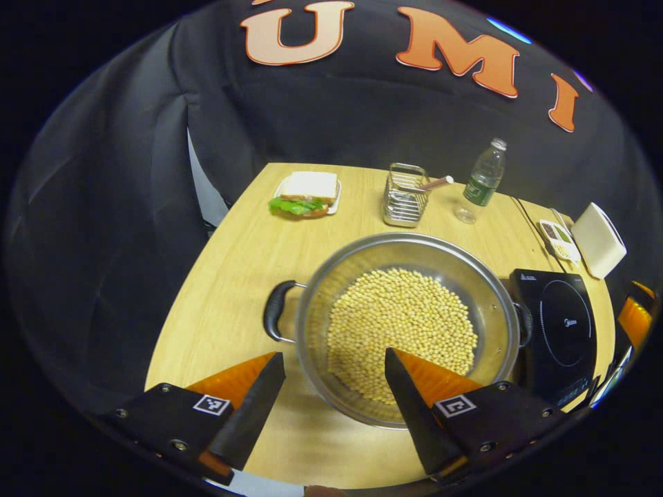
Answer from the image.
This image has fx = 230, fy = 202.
[request] What's the depth of point 447,284 in this frame in centimeters?
[reply] 29.5 cm
[request] In the actual world, point 320,283 is how far from the table at 221,290 in centimeters?
[reply] 17.7 cm
[request] Checking: how far is the table at 221,290 from my camera right now in centimeters?
[reply] 31.6 cm
[request] in the picture how much farther away point 256,245 is than point 316,346
Give it in centimeters.
[reply] 14.0 cm
[request] Say the depth of point 320,283. Give it in centimeters.
[reply] 25.5 cm
